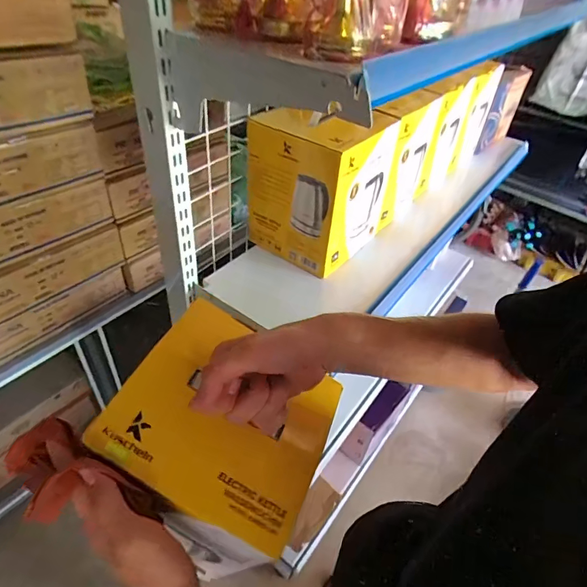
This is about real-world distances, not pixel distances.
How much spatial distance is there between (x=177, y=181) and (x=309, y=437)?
15.76 inches

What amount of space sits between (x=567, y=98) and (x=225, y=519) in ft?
8.528

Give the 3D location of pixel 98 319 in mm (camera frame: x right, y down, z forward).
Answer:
(-594, 80, 1259)

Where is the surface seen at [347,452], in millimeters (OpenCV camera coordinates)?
(183, 544, 1416)

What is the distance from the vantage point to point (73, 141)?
934 millimetres

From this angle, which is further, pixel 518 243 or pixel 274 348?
pixel 518 243

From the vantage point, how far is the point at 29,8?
2.503 ft

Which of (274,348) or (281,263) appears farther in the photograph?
(281,263)

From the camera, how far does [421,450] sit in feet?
5.354

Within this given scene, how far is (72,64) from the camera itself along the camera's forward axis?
2.827ft

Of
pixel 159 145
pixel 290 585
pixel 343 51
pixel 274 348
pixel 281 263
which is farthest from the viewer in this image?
pixel 290 585

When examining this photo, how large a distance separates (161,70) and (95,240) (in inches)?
27.95

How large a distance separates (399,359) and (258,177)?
480mm

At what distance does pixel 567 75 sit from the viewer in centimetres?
205.3

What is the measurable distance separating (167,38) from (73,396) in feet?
4.165

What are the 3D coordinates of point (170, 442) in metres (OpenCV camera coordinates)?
(-0.109, 0.132, 0.367)

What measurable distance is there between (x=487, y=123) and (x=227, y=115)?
90.1cm

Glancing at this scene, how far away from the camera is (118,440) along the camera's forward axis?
0.349 metres

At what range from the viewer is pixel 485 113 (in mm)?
1168

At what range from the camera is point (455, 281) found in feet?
5.402

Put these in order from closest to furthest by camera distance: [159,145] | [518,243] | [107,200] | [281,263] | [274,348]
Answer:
[274,348]
[159,145]
[281,263]
[107,200]
[518,243]

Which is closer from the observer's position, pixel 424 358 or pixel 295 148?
pixel 424 358

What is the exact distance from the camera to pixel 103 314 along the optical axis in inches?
49.74
